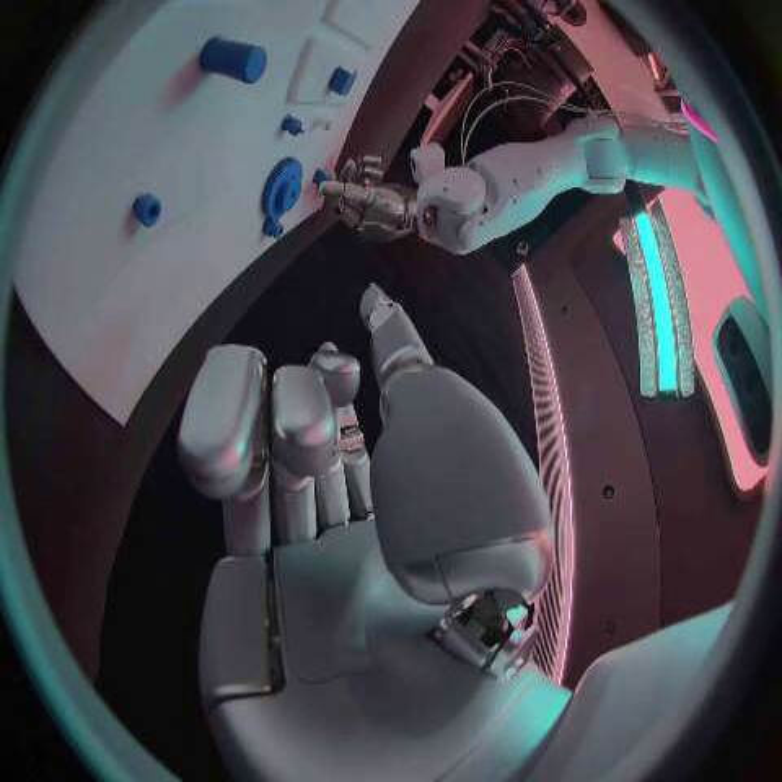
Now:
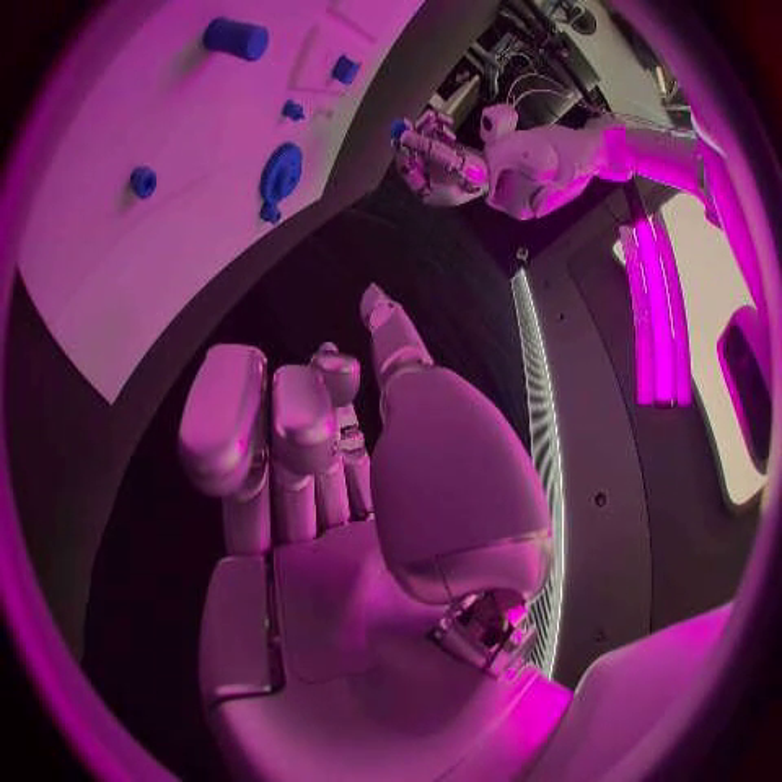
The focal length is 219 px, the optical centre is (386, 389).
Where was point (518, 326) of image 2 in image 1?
[521, 322]
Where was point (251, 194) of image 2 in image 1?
[254, 211]
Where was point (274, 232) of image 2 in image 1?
[277, 245]
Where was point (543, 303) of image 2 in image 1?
[544, 298]
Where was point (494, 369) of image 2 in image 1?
[498, 366]
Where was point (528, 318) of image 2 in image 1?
[531, 313]
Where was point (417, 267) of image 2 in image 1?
[418, 269]
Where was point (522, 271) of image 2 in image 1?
[522, 266]
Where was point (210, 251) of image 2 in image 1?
[216, 270]
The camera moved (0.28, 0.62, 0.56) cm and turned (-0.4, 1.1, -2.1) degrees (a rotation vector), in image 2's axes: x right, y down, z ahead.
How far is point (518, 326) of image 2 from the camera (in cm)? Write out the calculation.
Match in image 1: (521, 322)
Lens distortion: too large to triangulate
Estimated depth ≈ 196.0 cm
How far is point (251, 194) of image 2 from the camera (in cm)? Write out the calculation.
Match in image 1: (254, 211)
Lens distortion: too large to triangulate
Estimated depth ≈ 16.7 cm
